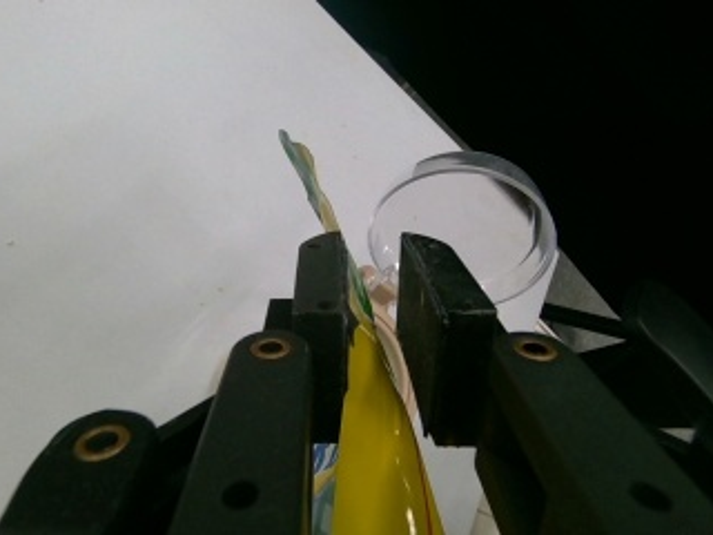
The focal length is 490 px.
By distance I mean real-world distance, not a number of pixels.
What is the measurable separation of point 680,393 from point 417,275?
1.518ft

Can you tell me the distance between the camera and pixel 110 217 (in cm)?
27.8

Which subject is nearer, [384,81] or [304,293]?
[304,293]

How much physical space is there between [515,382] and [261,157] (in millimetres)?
318

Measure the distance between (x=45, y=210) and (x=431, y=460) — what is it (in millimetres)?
294

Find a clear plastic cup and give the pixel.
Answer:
(462, 224)

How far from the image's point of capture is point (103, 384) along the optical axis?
9.65 inches

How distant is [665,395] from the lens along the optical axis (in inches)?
19.02

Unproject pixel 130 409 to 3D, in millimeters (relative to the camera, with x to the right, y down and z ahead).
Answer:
(-120, 75, 248)

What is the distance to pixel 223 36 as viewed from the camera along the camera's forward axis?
379mm

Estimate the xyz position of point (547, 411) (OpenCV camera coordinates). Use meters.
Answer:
(0.024, 0.018, 0.064)

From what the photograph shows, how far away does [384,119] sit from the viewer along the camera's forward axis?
0.45 meters

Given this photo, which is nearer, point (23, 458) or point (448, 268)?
point (448, 268)

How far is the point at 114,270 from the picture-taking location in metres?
0.27

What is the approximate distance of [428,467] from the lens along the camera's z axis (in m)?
0.34

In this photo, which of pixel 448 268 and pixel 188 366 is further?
pixel 188 366

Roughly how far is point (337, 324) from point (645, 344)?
17.21 inches

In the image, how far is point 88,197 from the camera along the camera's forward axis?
27.5 centimetres

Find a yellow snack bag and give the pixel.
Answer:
(375, 446)

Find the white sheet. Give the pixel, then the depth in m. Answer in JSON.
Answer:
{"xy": [54, 168], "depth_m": 0.270}
